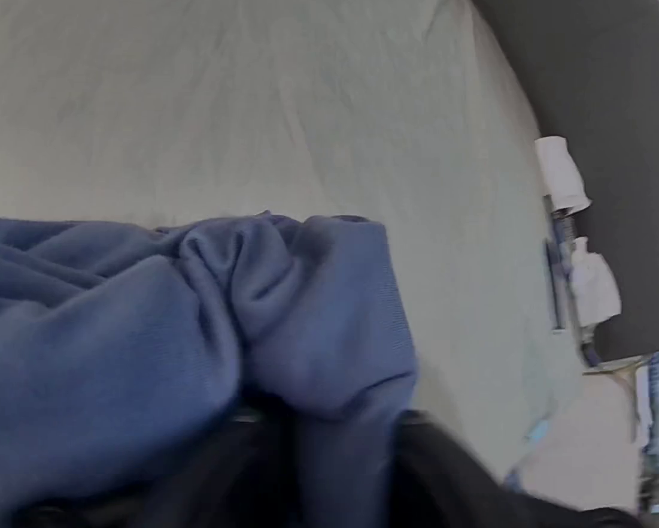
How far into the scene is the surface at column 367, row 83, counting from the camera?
26.8 centimeters

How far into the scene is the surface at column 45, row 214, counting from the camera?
10.8 centimeters

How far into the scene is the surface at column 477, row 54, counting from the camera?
55.2 centimeters

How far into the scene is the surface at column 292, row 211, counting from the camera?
18.9 centimeters

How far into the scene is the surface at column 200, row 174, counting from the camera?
15.8 centimeters

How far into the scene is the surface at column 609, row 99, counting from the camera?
55.2 centimeters

